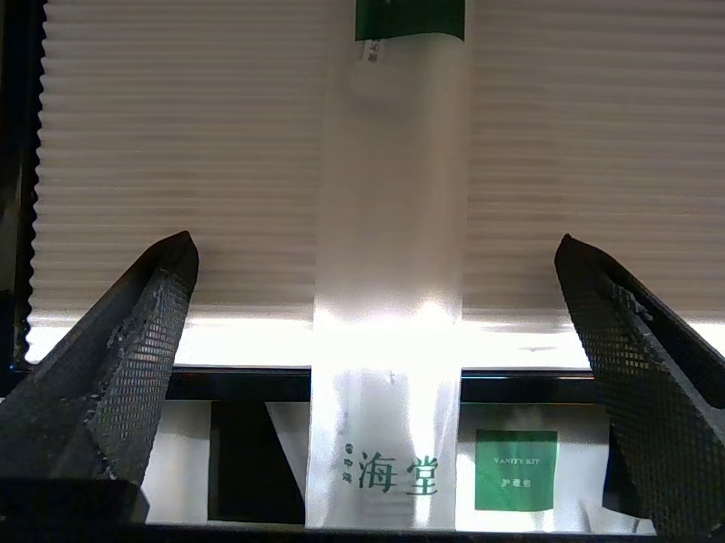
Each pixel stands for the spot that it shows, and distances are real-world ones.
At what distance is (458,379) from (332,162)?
63mm

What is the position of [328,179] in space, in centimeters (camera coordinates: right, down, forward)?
(-0.9, -2.3, 12.5)

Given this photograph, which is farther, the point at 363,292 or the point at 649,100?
the point at 649,100

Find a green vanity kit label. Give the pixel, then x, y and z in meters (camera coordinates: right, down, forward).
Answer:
[515, 470], at (0.053, 0.070, 0.174)

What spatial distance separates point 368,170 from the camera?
12.4cm

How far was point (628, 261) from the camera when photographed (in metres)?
0.136

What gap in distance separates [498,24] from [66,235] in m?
0.129

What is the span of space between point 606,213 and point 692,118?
3.9 centimetres

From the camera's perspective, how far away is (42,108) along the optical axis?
0.127 metres

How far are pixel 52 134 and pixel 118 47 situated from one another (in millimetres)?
29

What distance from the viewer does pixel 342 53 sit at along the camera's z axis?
12.8cm

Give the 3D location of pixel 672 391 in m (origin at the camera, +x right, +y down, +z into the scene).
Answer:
(0.050, 0.019, 0.081)

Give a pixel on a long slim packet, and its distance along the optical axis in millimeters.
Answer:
(388,302), 119 millimeters

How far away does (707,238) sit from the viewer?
14.0cm

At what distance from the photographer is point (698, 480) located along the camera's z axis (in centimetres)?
7.6

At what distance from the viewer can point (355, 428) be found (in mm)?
115

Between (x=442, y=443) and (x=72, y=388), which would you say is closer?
(x=72, y=388)

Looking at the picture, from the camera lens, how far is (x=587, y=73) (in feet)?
0.455

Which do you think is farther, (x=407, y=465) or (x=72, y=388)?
(x=407, y=465)
